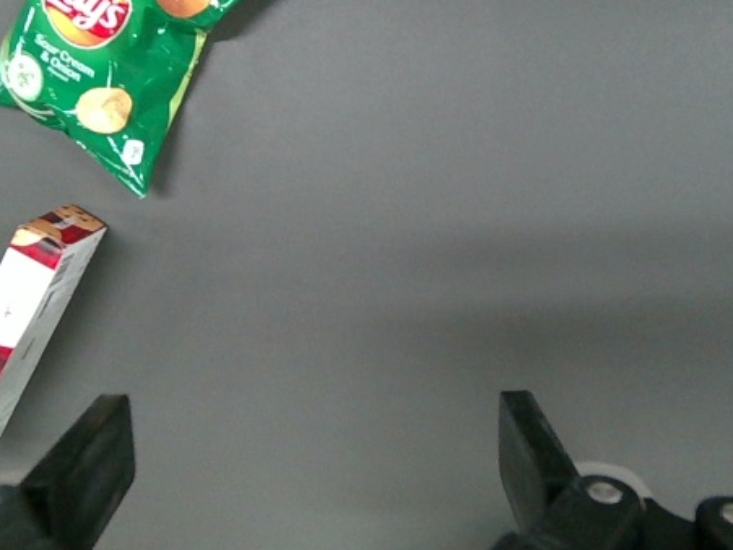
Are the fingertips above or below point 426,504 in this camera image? The fingertips appear above point 426,504 in the camera image.
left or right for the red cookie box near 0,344 My answer: left.
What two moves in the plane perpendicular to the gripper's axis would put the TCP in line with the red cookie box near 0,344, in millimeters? Move 262 mm to the left and 117 mm down.
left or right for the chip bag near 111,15 My answer: left.
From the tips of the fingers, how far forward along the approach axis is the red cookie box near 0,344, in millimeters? About 307 mm, forward only.
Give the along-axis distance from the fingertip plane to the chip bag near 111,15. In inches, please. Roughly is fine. Estimated 13 in.
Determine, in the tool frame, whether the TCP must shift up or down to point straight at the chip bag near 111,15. In gripper coordinates, the vertical direction toward the chip bag near 111,15 is up.
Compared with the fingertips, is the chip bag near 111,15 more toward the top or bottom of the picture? The chip bag near 111,15 is closer to the top edge than the fingertips.
